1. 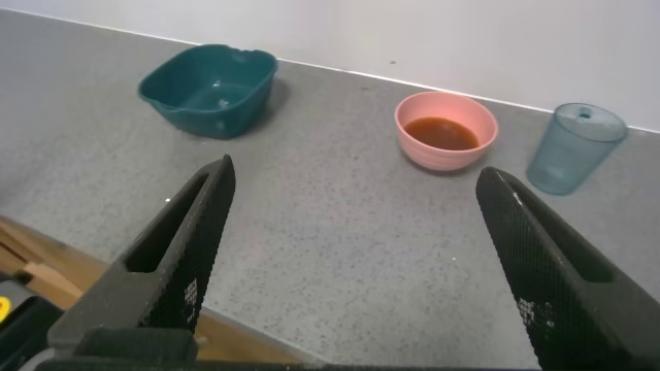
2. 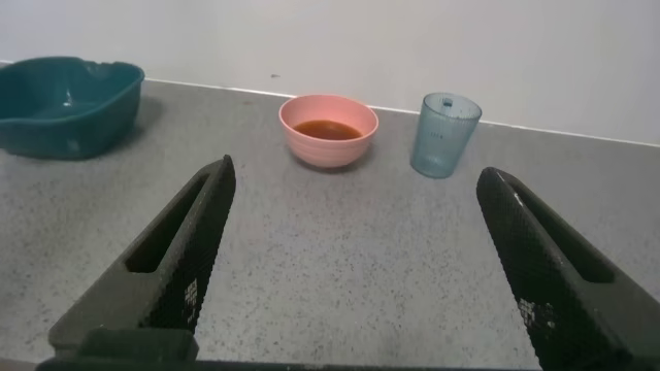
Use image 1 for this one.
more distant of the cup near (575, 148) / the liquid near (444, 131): the liquid
